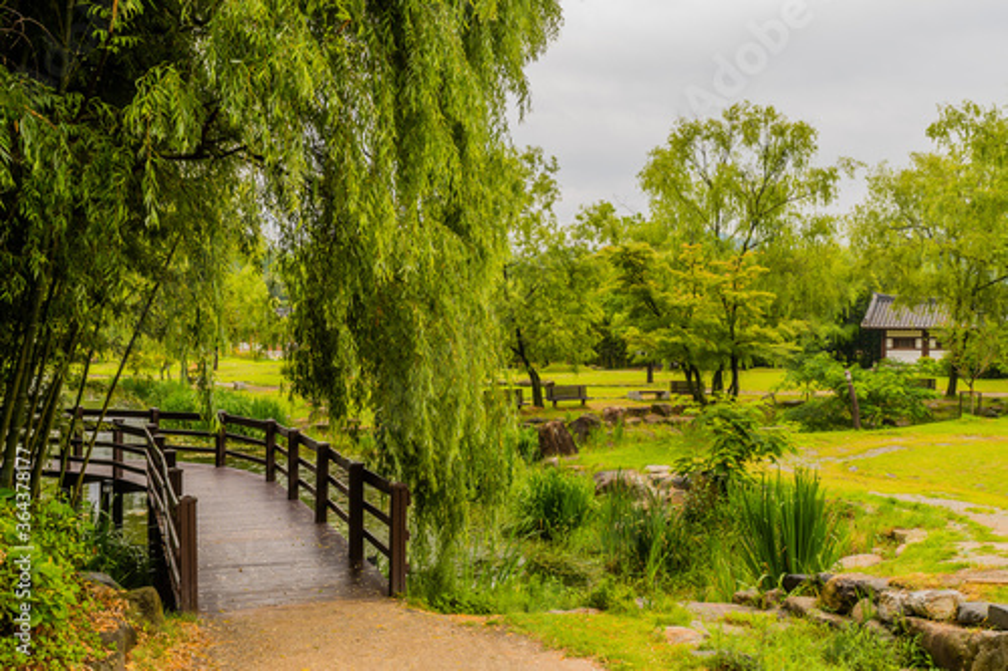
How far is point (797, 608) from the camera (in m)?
6.695
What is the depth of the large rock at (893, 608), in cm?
589.1
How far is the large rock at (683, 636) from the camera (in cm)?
607.4
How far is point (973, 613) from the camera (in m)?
5.422
